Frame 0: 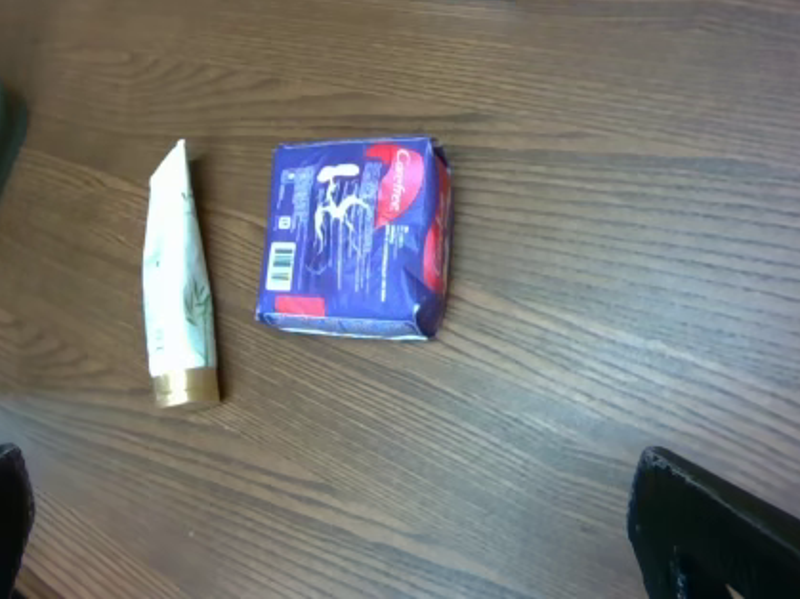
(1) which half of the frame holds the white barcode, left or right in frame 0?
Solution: left
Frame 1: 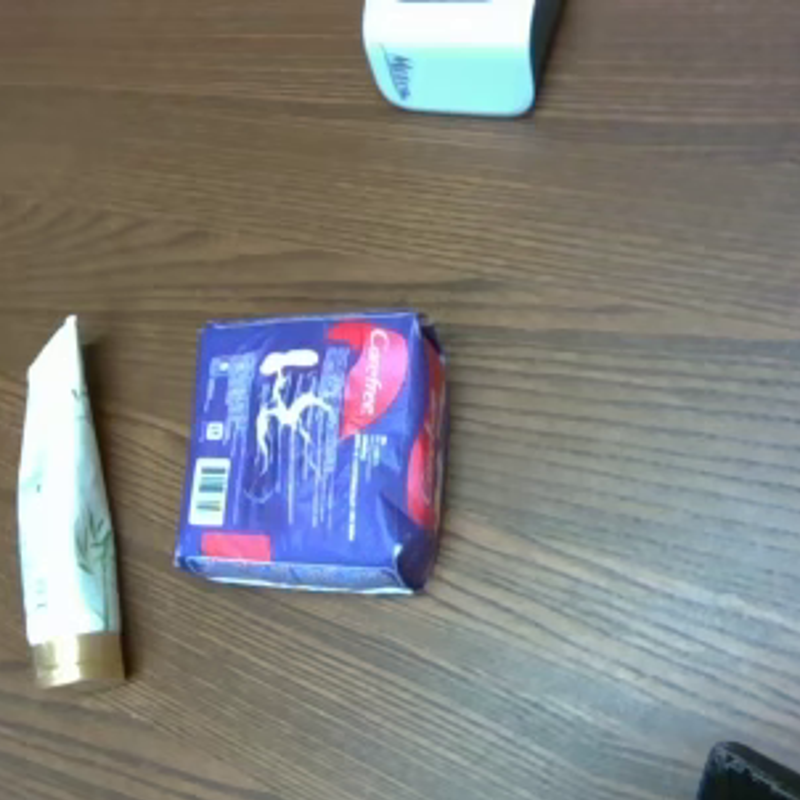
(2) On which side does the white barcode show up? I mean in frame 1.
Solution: left
